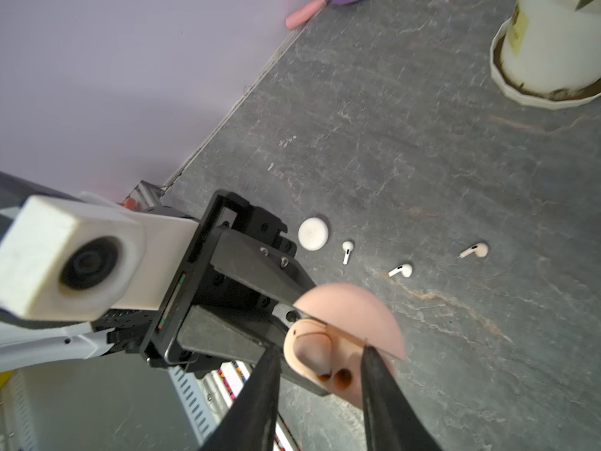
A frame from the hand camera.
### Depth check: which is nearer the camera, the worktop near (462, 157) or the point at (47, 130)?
The closer one is the worktop near (462, 157).

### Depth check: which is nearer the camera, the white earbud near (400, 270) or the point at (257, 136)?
The closer one is the white earbud near (400, 270).

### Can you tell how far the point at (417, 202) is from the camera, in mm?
363 mm.

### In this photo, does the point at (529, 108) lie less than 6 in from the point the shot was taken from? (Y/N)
N.

